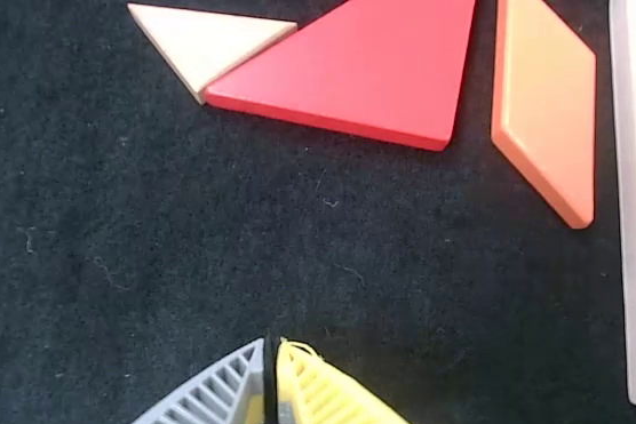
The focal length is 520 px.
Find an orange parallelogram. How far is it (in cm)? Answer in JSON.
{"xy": [545, 103], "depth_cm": 14.6}
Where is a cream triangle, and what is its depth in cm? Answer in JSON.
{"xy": [207, 44], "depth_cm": 15.2}
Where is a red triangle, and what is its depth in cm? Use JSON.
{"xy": [371, 63], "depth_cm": 15.1}
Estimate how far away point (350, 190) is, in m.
0.15
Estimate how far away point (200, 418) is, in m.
0.10
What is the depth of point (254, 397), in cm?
11.7
